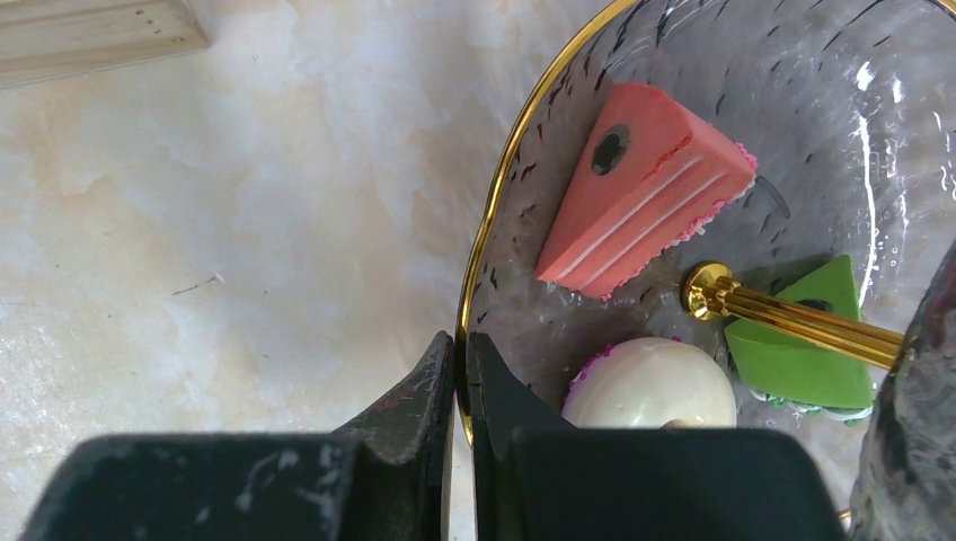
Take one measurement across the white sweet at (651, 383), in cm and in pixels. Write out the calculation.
Actual span: about 5.7 cm
Endpoints: (573, 383), (729, 383)
Span in the image = 729 - 573 = 156 px
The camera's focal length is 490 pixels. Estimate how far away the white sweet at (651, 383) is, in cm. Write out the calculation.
Depth = focal length * actual span / span in the image = 490 * 5.7 / 156 = 17.9 cm
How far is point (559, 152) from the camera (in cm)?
16.3
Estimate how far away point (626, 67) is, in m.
0.160
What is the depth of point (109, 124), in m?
0.129
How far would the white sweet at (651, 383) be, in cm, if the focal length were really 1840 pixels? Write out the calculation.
Depth = focal length * actual span / span in the image = 1840 * 5.7 / 156 = 67.2 cm
